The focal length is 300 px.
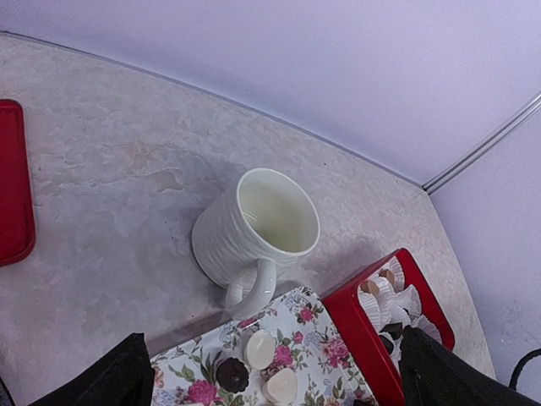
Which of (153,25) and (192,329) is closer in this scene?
(192,329)

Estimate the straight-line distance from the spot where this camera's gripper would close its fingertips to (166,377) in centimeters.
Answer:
15.5

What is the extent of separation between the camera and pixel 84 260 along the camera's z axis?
0.211m

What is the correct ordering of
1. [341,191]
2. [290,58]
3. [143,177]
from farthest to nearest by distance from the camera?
[341,191], [290,58], [143,177]

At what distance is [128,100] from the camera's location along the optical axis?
33.6 centimetres

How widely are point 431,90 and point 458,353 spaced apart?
1.831 feet

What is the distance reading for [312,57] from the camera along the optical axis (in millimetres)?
455

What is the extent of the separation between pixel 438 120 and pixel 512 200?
34.1 cm

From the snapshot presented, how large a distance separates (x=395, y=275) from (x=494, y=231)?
0.516 metres

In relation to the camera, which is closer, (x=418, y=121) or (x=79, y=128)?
(x=79, y=128)

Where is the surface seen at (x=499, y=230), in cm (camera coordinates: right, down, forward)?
(65.1, 7.7, 67.8)

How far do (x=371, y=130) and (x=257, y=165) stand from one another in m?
0.347

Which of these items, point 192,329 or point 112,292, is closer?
point 112,292

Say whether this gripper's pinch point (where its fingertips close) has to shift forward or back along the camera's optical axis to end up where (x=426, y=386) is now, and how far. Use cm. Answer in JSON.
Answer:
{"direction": "back", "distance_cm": 2.0}

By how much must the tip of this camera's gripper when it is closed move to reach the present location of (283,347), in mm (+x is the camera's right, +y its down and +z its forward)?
(11, 92, 179)

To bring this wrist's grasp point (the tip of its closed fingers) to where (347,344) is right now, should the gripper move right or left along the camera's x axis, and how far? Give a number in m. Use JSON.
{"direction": "right", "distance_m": 0.084}

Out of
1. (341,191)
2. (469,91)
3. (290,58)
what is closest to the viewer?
(290,58)

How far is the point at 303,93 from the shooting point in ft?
1.707

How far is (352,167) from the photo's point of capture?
1.969ft

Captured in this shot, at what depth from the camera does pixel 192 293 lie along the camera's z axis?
25.5cm

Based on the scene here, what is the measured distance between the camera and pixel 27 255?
17.8cm

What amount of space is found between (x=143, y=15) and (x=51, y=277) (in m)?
0.356

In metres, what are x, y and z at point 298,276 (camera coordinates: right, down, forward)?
(0.032, 0.085, 0.345)

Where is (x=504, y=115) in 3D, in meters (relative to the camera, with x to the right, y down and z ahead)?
(0.675, -0.255, 0.655)

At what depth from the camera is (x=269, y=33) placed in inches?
15.98

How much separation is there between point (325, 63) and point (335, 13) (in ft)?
0.309

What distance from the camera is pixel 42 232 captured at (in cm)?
19.7
